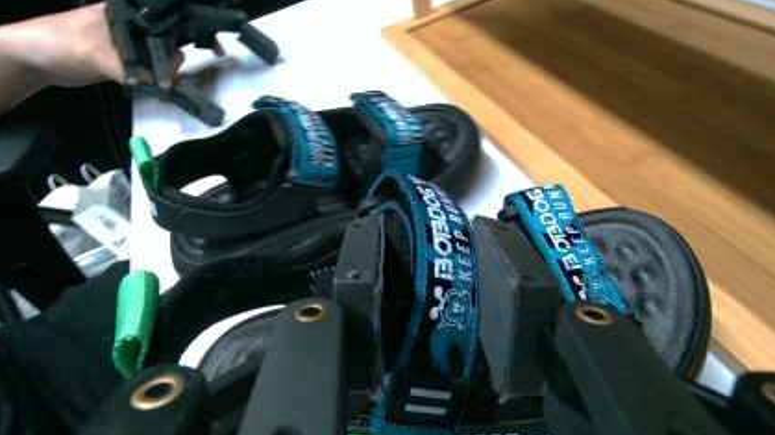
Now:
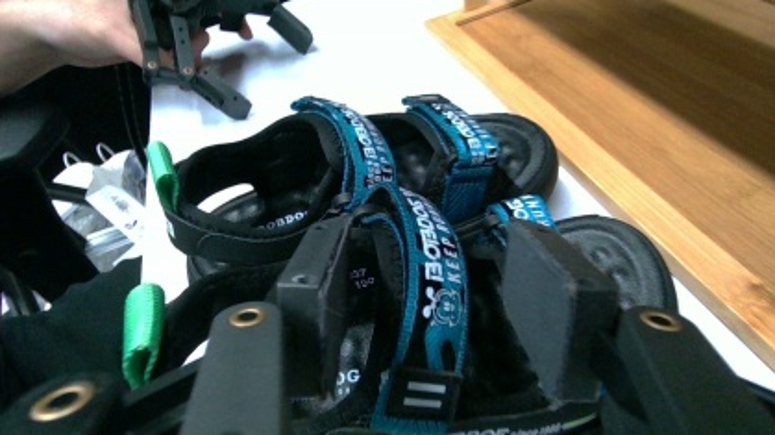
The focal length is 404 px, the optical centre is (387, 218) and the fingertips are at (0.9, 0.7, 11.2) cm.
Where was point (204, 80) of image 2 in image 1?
[180, 92]
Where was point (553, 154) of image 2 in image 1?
[476, 134]
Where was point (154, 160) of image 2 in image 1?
[136, 151]
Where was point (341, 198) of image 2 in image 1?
[291, 173]
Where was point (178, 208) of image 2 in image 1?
[158, 190]
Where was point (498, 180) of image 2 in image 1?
[429, 157]
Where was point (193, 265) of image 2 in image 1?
[175, 246]
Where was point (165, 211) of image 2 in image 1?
[149, 195]
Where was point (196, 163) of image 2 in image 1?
[173, 155]
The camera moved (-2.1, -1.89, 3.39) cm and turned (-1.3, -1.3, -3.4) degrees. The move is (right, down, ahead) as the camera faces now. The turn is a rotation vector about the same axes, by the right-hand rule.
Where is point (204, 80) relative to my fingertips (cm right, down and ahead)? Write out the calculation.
Match in image 1: (180, 92)
Lens distortion: small
With the camera's turn undone = (180, 92) rotated by (1.3, 1.3, 3.4) degrees = (198, 72)
Shift in y = 72 − 80 = -8 px, too small to triangulate
Estimated depth ≈ 29.5 cm
Right of the camera = (x − centre x) × depth ÷ focal length = (204 − 387) × 29.5 ÷ 404 = -13.4 cm
Down from the camera = (y − centre y) × depth ÷ focal length = (80 − 218) × 29.5 ÷ 404 = -10.1 cm
From the fingertips = (right, down, depth) − fingertips = (-13.4, -10.1, 29.5) − (0.9, 0.7, 11.2) = (-14.3, -10.8, 18.3) cm
Would the fingertips close on that exact spot? no
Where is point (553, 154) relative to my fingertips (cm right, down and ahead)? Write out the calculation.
Match in image 1: (476, 134)
Lens distortion: small
With the camera's turn undone = (476, 134) rotated by (1.3, 1.3, 3.4) degrees = (491, 130)
Shift in x = 491 − 553 = -62 px
Pixels from centre = 491 − 387 = 104 px
Depth = (focal length × move right − pixels from centre × move ahead) ÷ shift = (404 × (-2.1) − 104 × 3.39) ÷ (-62) = (-848.4 − 352.56) ÷ (-62) = -1200.96 ÷ (-62) = 19.4 cm
Right of the camera = (x − centre x) × depth ÷ focal length = (553 − 387) × 19.4 ÷ 404 = 8.0 cm
Down from the camera = (y − centre y) × depth ÷ focal length = (154 − 218) × 19.4 ÷ 404 = -3.1 cm
From the fingertips = (right, down, depth) − fingertips = (8.0, -3.1, 19.4) − (0.9, 0.7, 11.2) = (7.1, -3.8, 8.2) cm
Would the fingertips close on that exact spot? no
